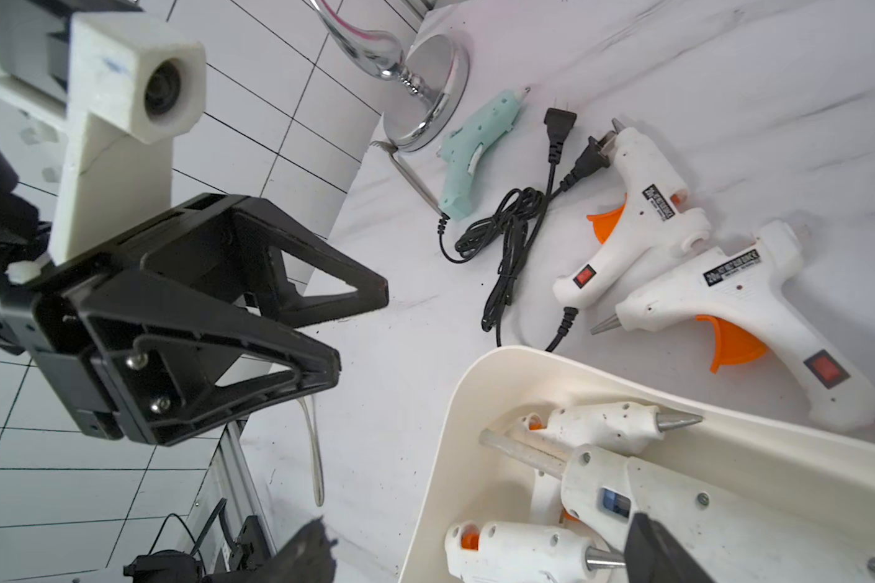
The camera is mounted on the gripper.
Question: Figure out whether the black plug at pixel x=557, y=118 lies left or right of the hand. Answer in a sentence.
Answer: Relative to the end effector, the black plug at pixel x=557, y=118 falls on the right.

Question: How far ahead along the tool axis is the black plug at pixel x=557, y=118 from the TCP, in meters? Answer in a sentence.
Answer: The approach depth from the fingertips to the black plug at pixel x=557, y=118 is about 0.354 m.

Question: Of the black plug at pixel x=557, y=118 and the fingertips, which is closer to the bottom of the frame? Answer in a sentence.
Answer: The fingertips are closer to the bottom edge than the black plug at pixel x=557, y=118.

